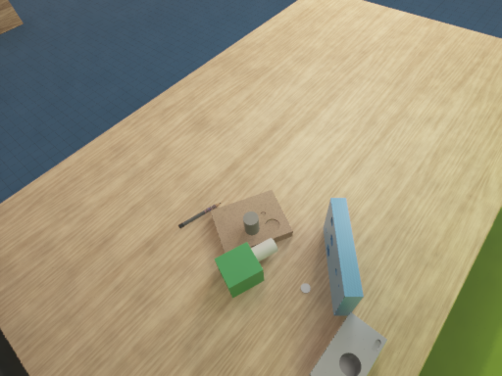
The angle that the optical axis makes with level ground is 54°.
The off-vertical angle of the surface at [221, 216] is 90°.
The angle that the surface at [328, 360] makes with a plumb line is 90°.
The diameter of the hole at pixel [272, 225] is 3.2cm.
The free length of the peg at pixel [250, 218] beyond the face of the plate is 4.5cm.
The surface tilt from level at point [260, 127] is 0°.
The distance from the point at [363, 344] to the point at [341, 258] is 13.8cm.
